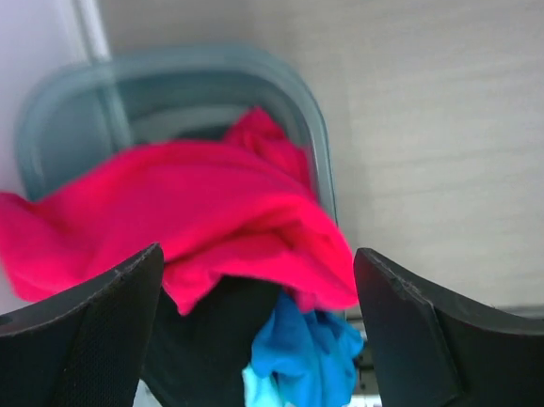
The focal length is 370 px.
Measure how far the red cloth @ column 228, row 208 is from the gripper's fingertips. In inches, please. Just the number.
3.4

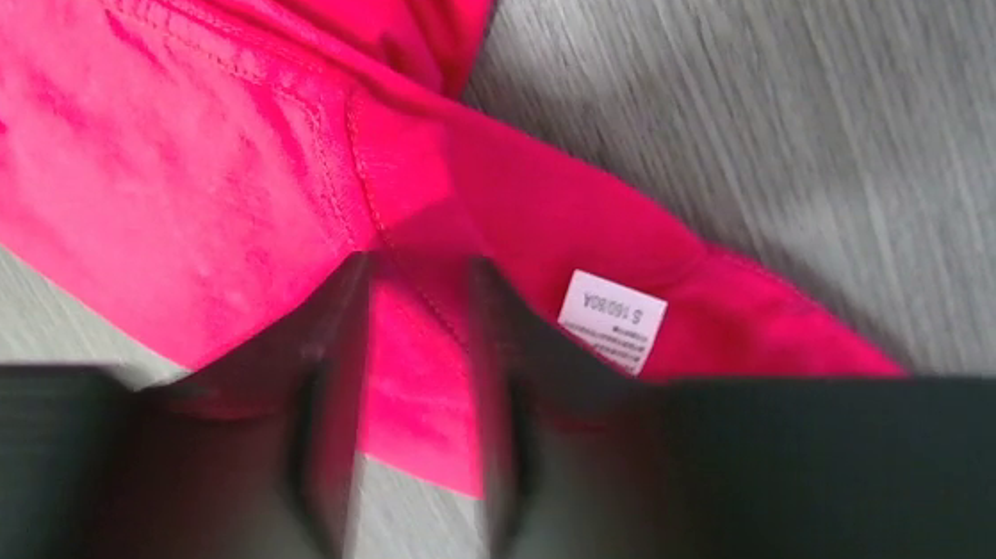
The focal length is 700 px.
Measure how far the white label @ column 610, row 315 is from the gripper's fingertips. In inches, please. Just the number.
1.9

